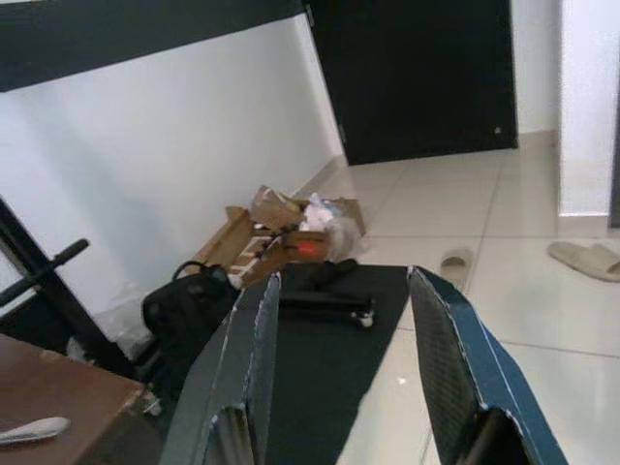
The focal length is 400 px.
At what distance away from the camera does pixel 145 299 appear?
1063 mm

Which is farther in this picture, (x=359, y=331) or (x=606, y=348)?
(x=359, y=331)

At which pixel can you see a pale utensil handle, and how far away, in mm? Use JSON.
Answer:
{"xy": [29, 428], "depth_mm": 307}

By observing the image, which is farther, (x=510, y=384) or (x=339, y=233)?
(x=339, y=233)

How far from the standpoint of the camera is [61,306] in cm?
93.7

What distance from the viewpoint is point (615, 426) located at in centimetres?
72.6

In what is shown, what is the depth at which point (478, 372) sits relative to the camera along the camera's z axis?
2.70 inches

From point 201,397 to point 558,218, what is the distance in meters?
1.411

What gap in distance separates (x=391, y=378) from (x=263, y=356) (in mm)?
968

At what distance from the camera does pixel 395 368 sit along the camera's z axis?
3.224ft

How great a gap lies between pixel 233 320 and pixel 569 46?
47.70 inches

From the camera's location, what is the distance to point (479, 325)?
0.255 ft

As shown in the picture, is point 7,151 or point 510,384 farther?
point 7,151

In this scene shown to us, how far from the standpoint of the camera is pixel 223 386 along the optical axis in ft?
0.223

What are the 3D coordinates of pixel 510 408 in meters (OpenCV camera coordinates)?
(0.033, 0.029, 0.063)

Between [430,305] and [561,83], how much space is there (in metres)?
1.198

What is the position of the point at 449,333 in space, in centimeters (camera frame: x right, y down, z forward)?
(2.8, 2.1, 7.9)

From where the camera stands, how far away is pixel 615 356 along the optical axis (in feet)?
2.738
